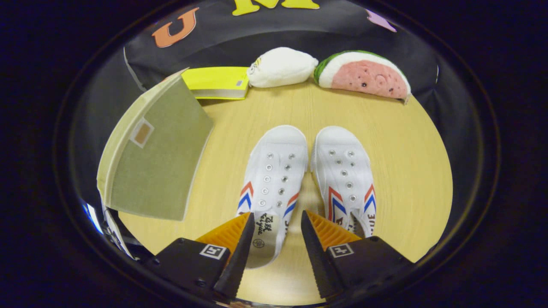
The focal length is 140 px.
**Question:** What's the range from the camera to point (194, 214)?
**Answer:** 19.3 cm

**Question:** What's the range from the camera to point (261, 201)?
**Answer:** 16.2 cm

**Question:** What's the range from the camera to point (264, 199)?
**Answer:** 16.3 cm

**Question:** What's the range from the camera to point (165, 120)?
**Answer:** 15.7 cm

